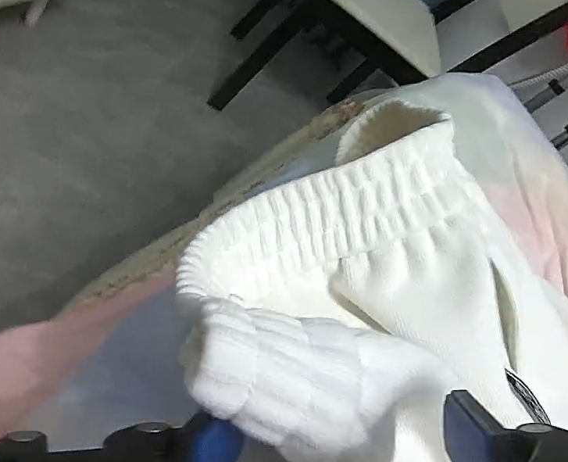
From the lens, the point at (30, 121) is about 44 in away.
Relative to the camera, the white chair seen at (378, 8) sits at a depth of 52 in.
Out of the point at (494, 59) and the point at (16, 143), the one further from the camera is the point at (494, 59).
The point at (129, 162) has a depth from the camera of 49 in.
The image puts the point at (85, 183) at a depth of 45 in.
The range from the camera to the point at (37, 1) is 47 in.
Seen from the camera, the point at (23, 136) lies at a depth of 43 in.
